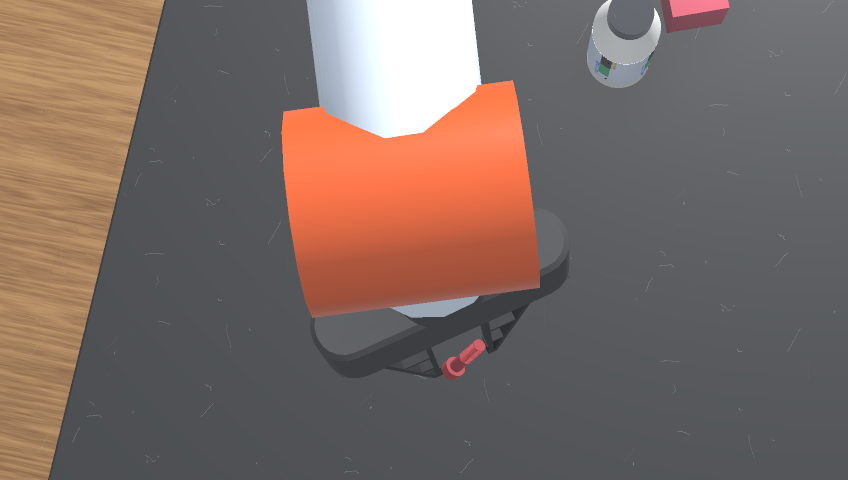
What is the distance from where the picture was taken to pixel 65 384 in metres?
2.00

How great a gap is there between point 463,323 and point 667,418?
14.30 inches

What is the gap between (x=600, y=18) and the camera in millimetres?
1040

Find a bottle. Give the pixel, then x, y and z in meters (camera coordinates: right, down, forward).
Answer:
(623,41), at (0.132, -0.131, 1.028)

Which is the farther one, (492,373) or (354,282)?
(492,373)

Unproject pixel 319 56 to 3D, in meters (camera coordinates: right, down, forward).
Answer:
(-0.041, -0.071, 0.604)

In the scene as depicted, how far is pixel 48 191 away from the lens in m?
2.04

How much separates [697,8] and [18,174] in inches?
47.28

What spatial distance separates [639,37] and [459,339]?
0.25m

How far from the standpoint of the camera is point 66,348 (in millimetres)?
2007

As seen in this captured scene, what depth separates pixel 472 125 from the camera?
58.9 centimetres

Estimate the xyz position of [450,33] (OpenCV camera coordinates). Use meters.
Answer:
(0.010, -0.079, 0.595)

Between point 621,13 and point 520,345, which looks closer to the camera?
point 621,13

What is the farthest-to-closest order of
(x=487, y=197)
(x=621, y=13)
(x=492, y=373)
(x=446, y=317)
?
(x=492, y=373), (x=621, y=13), (x=446, y=317), (x=487, y=197)

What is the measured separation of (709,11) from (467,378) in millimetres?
307

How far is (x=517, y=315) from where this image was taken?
849 millimetres

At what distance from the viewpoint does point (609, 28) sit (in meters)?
1.03

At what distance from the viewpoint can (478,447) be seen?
3.575 feet
